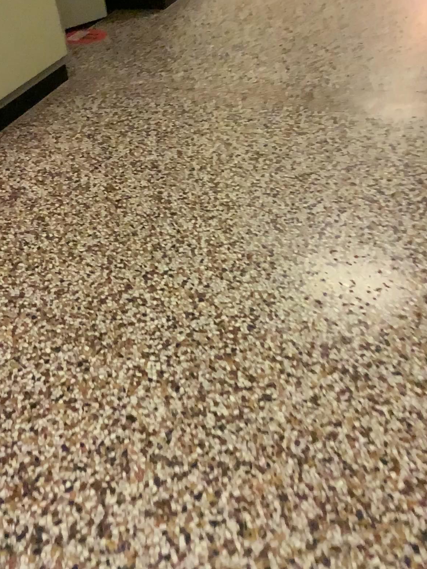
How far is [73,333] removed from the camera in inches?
65.9

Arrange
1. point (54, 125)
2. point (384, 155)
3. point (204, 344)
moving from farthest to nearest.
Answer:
point (54, 125) > point (384, 155) > point (204, 344)

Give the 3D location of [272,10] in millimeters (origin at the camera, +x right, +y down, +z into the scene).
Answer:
(412, -1906, 4020)

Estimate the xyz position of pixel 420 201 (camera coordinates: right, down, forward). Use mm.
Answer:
(737, -294, 2058)

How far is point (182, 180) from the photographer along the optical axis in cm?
230

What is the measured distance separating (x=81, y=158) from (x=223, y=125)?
662 mm

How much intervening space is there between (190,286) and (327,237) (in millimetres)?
504

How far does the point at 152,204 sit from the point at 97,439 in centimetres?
103

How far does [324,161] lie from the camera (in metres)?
2.34

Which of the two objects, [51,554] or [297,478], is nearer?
[51,554]

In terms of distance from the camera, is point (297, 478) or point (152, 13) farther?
point (152, 13)

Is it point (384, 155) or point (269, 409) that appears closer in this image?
point (269, 409)

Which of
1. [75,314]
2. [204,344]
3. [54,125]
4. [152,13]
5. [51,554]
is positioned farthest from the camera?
[152,13]

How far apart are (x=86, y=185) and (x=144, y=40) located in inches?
71.0

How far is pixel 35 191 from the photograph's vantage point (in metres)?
2.31

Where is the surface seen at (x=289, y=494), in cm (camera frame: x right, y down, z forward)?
(16, 45, 124)

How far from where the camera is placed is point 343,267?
5.94 ft

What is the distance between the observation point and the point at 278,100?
9.31 ft

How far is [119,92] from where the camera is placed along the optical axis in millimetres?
3051

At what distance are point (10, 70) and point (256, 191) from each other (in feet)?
4.39

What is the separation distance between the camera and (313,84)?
297 centimetres

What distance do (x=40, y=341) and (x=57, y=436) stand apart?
347 mm

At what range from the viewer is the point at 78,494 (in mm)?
1280
